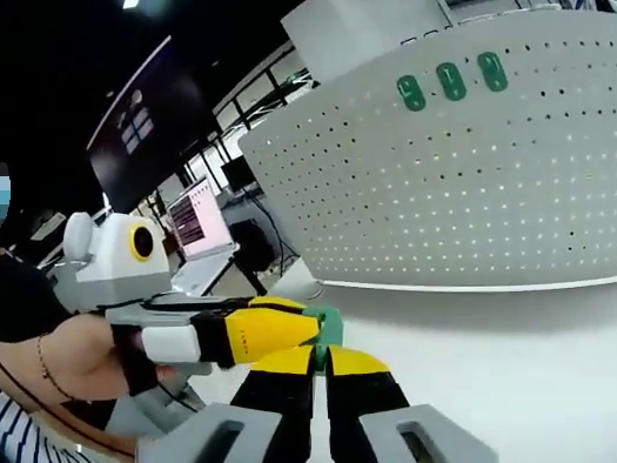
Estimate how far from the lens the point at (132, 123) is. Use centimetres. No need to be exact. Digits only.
57
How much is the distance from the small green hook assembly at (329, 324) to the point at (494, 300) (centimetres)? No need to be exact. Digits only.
32
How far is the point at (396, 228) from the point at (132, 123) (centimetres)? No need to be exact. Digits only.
78
